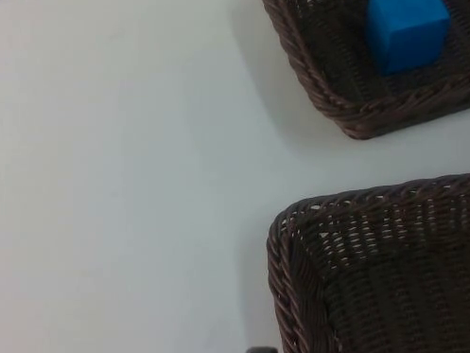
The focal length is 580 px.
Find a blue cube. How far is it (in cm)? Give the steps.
Position in the image: (407, 20)
Edges: (366, 32), (446, 32)
Apparent size = 446 − 366 = 80 px
Physical size ≈ 6.7 cm
Depth = focal length × physical size ÷ apparent size = 580 × 6.7 ÷ 80 = 48.6 cm
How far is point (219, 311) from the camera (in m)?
0.426
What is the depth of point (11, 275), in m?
0.445
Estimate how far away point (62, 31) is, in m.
0.563
